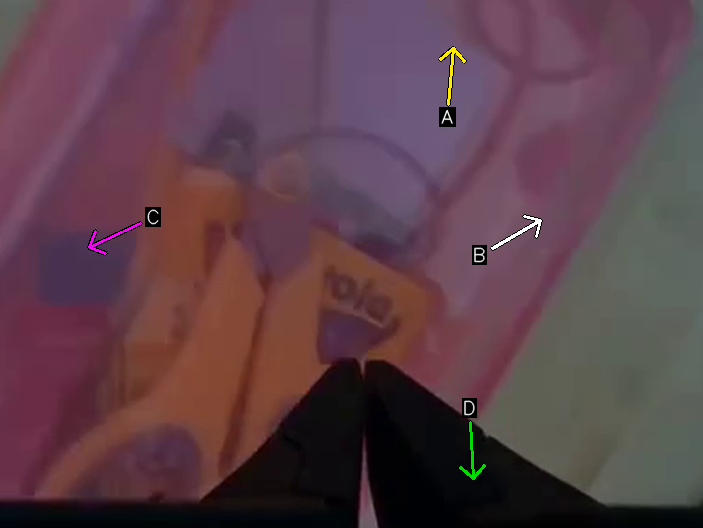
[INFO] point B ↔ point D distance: 158 mm.
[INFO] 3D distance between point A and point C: 127 mm.
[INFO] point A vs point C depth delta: 27 mm.
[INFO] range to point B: 208 mm.
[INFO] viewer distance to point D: 63 mm.
